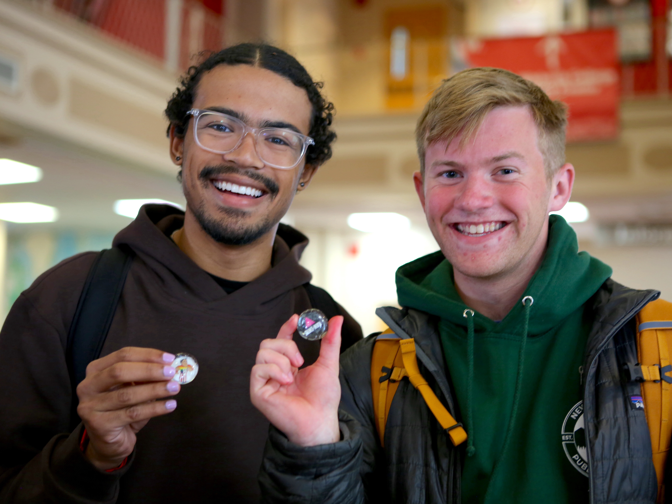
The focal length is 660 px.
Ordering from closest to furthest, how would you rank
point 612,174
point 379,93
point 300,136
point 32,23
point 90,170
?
point 300,136 < point 32,23 < point 90,170 < point 612,174 < point 379,93

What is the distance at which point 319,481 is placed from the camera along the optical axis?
4.34ft

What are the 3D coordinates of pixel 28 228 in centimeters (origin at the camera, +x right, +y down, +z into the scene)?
(-535, -41, 1136)

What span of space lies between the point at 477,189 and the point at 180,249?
87 centimetres

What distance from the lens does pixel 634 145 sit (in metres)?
8.85

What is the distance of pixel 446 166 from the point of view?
1650mm

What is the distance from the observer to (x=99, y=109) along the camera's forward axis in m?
6.72

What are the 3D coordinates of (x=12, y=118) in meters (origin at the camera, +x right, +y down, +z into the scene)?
(-2.84, -1.17, 5.71)

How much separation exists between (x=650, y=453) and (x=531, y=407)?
0.87ft

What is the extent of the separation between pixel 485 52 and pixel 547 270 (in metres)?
7.52

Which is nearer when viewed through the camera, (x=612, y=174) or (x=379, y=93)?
(x=612, y=174)

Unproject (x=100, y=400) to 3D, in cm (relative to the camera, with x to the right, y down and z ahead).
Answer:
(-50, 32, 138)

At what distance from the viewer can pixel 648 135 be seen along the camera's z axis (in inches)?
345

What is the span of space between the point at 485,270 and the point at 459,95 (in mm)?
448

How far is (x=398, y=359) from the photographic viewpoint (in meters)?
1.66

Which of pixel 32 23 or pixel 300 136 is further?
pixel 32 23

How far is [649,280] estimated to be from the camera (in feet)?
38.7

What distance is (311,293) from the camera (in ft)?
6.71

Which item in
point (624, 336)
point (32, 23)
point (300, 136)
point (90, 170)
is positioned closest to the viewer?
point (624, 336)

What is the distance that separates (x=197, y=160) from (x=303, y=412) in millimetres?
843

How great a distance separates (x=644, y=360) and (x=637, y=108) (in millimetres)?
8476

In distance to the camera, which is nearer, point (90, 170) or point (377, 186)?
point (90, 170)

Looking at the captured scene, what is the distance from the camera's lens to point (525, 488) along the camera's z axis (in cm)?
146
